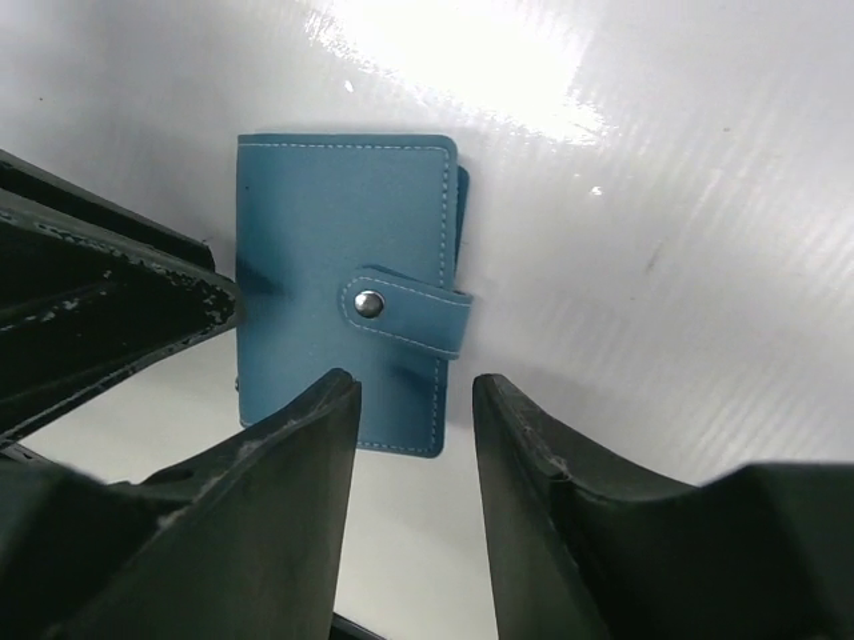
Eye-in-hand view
In the gripper's forward direction, the gap from the tips to the card holder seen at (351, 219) measures 2 in.
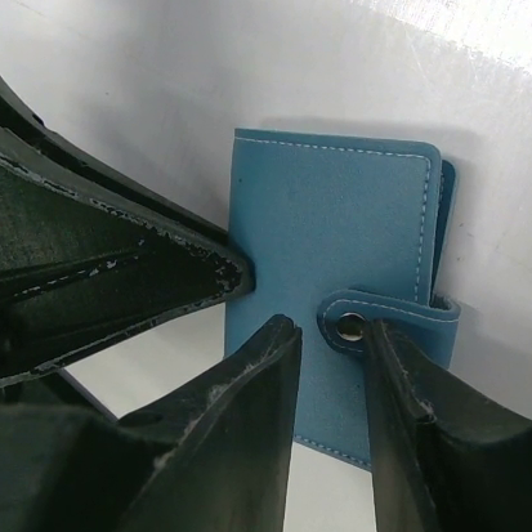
In the gripper's forward direction, the gap from the tips to the card holder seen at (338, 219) measures 1 in.
